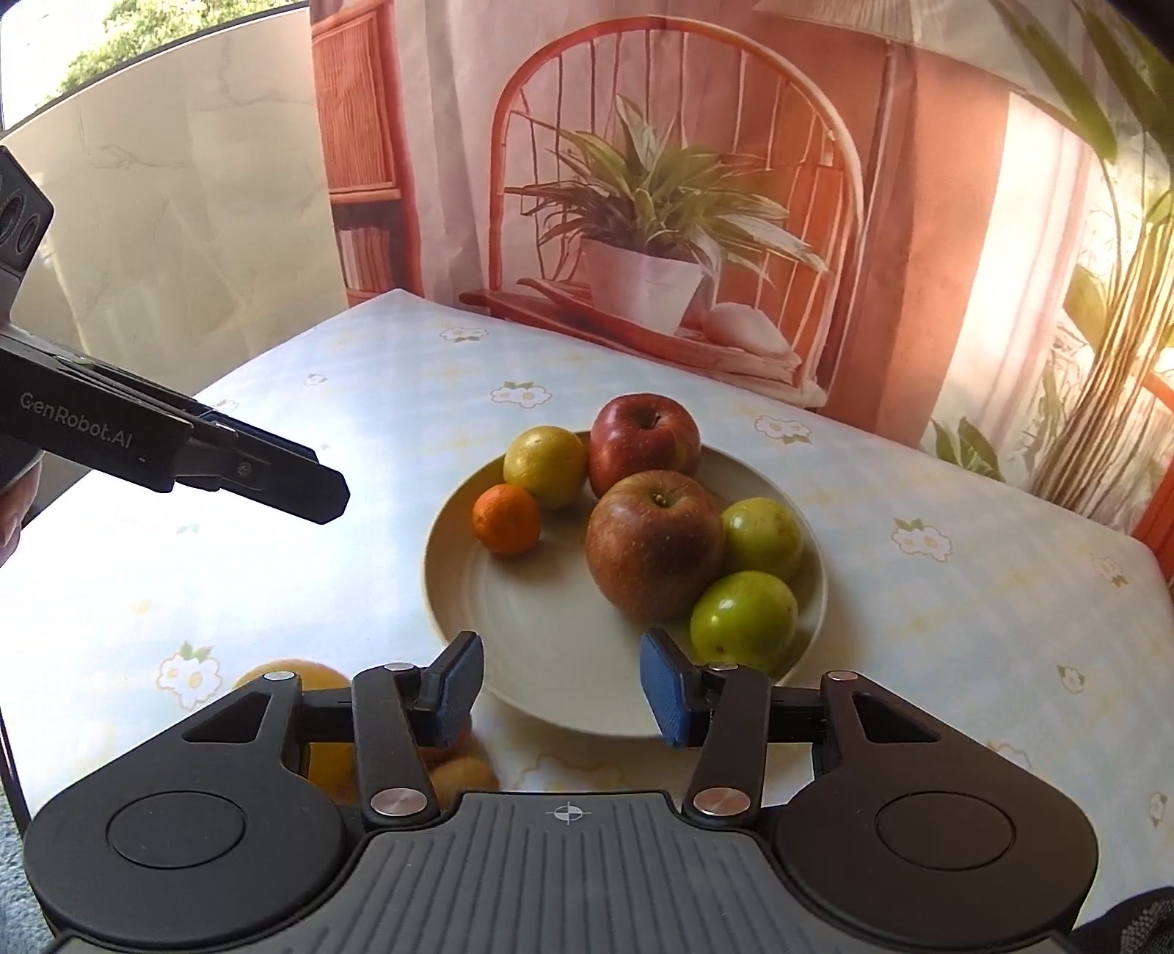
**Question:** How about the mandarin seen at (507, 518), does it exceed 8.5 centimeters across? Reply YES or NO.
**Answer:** NO

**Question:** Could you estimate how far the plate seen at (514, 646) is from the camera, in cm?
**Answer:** 24.5 centimeters

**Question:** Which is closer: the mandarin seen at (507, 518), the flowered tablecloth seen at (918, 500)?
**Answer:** the mandarin

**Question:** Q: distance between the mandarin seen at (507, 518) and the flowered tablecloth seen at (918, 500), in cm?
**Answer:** 28.0 centimeters

